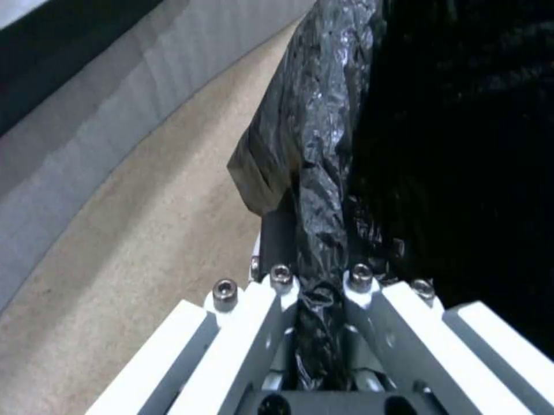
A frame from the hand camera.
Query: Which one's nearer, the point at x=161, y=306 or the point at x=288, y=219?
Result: point at x=288, y=219
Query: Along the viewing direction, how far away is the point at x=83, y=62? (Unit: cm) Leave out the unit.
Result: 35.3
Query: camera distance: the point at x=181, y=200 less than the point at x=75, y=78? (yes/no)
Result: No
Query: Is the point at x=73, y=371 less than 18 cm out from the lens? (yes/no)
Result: No
